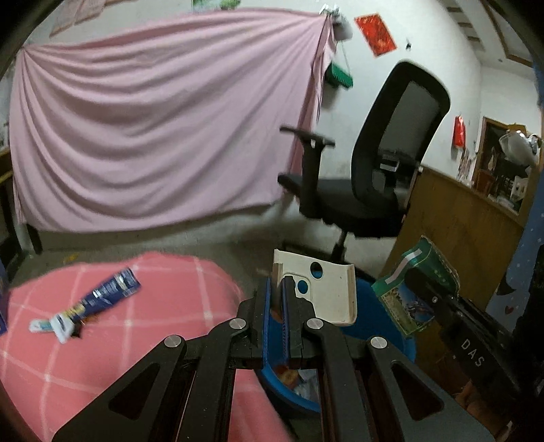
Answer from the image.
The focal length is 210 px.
Q1. Depth of the surface at (x=322, y=326) from the viewer, in centimetres? Number only.
A1. 8

Q2. quick q: the surface at (x=219, y=293) under 19 cm from the cam? Write 1 for yes and 0 for no.
A2. 0

Q3. What distance is the surface at (x=441, y=224) from the camera at, in centimetres? Number only.
A3. 43

Q4. For my depth test, please say which of the surface at (x=292, y=155) and the surface at (x=107, y=316) is the farther object.
A4. surface at (x=292, y=155)

Q5. Between the surface at (x=107, y=316) and the surface at (x=374, y=141), what's the distance, in centimetres? Number only.
A5. 64

